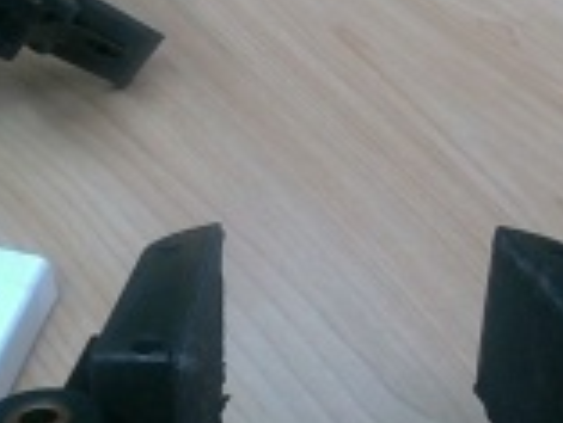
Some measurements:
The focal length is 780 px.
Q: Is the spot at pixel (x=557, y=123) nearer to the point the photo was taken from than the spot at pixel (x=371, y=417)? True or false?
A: False.
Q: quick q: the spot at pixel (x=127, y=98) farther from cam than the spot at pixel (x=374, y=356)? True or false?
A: True.
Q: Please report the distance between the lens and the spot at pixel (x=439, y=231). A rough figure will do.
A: 26cm.
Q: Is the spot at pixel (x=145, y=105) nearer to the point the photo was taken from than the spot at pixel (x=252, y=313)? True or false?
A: False.
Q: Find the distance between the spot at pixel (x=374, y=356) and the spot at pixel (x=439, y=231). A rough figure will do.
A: 5cm.
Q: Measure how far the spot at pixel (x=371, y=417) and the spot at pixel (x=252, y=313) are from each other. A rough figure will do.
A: 5cm.
